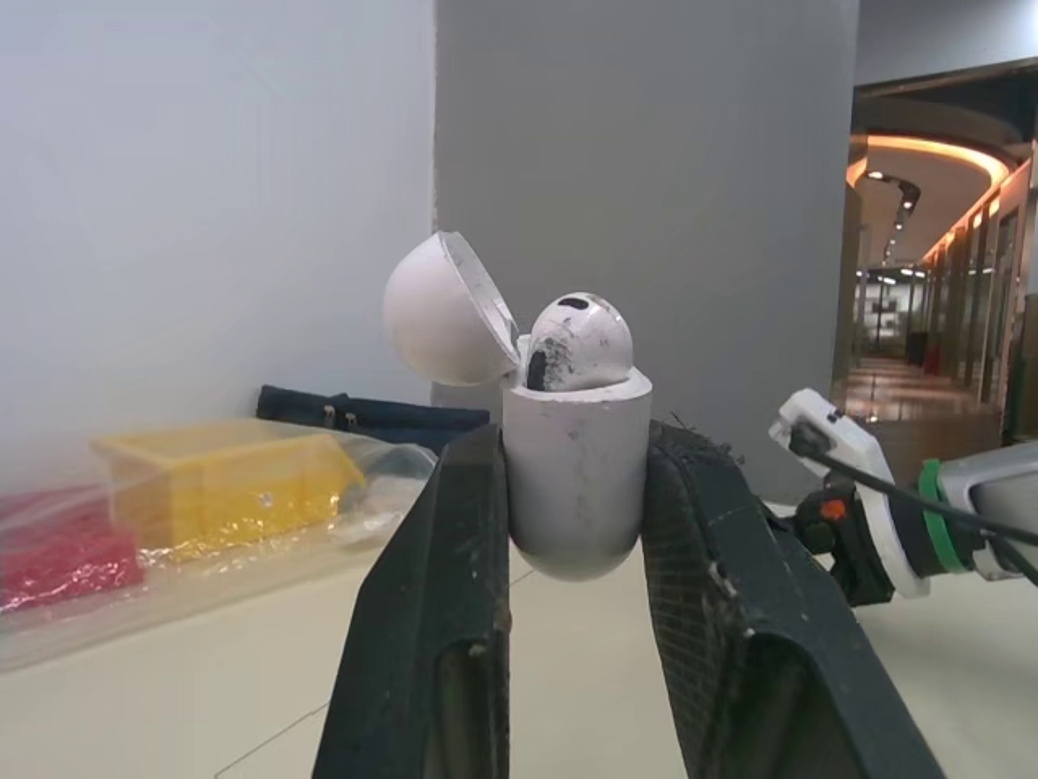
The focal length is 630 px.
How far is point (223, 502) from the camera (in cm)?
43.9
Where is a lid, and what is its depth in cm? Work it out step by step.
Pixel: (451, 331)
Edge pixels: (410, 252), (480, 382)
Size in the image = sqrt((480 - 410)^2 + (382 - 252)^2) = 148 px
Real size ≈ 2.1 cm
Depth = focal length * real size / size in the image = 630 * 2.1 / 148 = 8.9 cm
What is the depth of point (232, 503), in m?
0.442
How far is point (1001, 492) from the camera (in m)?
0.286
